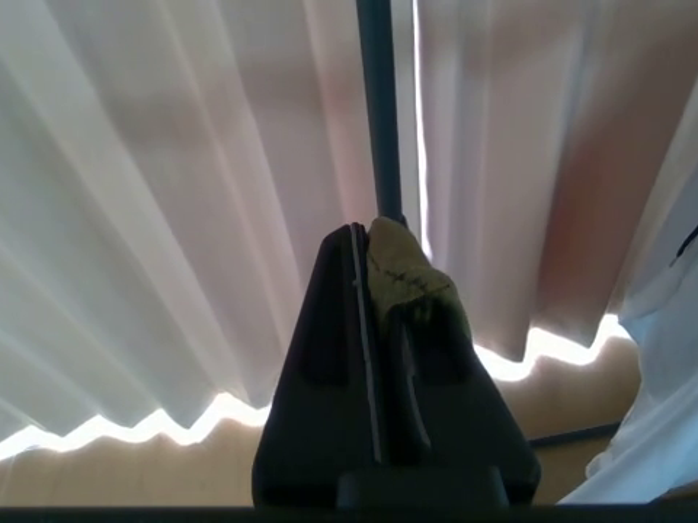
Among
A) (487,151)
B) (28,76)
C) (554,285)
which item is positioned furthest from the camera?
(554,285)

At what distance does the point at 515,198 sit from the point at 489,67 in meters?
0.216

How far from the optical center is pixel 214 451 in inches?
43.40

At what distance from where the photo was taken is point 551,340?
3.621 ft

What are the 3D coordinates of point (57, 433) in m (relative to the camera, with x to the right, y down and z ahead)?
(-0.661, 0.392, 1.030)

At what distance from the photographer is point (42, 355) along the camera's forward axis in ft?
2.644

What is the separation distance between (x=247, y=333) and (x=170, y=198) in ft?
1.089

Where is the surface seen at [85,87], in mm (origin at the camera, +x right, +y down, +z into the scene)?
(-280, -185, 484)

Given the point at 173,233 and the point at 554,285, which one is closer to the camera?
the point at 173,233

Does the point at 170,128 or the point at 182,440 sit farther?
the point at 182,440

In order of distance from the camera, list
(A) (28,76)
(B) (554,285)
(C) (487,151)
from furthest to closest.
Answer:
(B) (554,285)
(C) (487,151)
(A) (28,76)

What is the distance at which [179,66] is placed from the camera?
1.595 ft

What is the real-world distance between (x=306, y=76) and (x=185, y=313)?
0.455m

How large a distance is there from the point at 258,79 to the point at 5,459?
1.226m

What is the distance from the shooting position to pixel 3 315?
71.8 centimetres

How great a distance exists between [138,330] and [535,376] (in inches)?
34.10

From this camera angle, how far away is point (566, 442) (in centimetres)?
102.0

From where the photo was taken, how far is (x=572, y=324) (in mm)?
1032

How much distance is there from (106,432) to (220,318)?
0.589 meters

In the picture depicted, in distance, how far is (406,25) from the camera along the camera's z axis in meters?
0.472

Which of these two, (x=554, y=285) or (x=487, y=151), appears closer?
(x=487, y=151)

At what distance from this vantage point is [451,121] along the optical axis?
22.07 inches

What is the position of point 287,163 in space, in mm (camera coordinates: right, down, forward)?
(-78, -125, 596)
